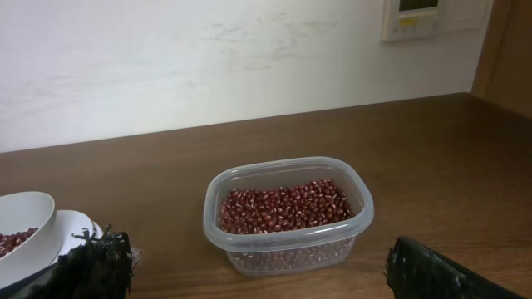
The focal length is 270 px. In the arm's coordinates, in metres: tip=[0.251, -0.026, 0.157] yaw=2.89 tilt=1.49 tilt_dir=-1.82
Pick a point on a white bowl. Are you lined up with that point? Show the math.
White bowl: at (27, 207)
Going straight down, the gripper lands: below the picture
Error right in the picture ≈ -0.274 m
Error up in the picture ≈ 0.160 m
Picture right, in the arm's axes = (cos(yaw), sin(yaw)) = (cos(2.89), sin(2.89)) = (-0.969, 0.249)
Picture up, in the arm's axes = (-sin(yaw), cos(yaw)) = (-0.249, -0.969)
Move = error right × picture right + error up × picture up = -0.274 × (-0.969, 0.249) + 0.160 × (-0.249, -0.969) = (0.226, -0.223) m
Goal = tip + move = (0.251, -0.026) + (0.226, -0.223) = (0.477, -0.249) m
Length of the move = √(0.226² + (-0.223)²) = 0.317 m
Lined up (within 0.02 m)? 0.317 ≥ 0.02, so no
